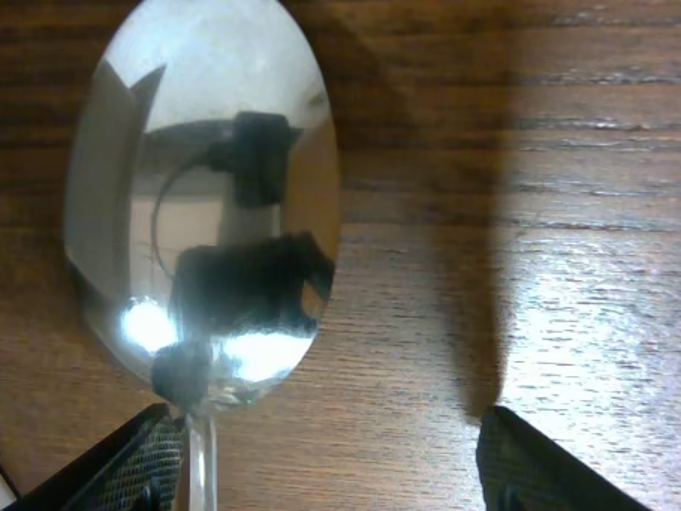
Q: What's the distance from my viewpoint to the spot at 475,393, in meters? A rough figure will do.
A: around 0.10 m
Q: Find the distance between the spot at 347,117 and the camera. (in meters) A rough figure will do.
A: around 0.07 m
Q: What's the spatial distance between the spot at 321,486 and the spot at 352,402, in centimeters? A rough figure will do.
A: around 3 cm
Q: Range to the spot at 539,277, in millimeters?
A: around 81 mm
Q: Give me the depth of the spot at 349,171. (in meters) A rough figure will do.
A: around 0.07 m
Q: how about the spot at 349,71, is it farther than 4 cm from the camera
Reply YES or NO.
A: YES
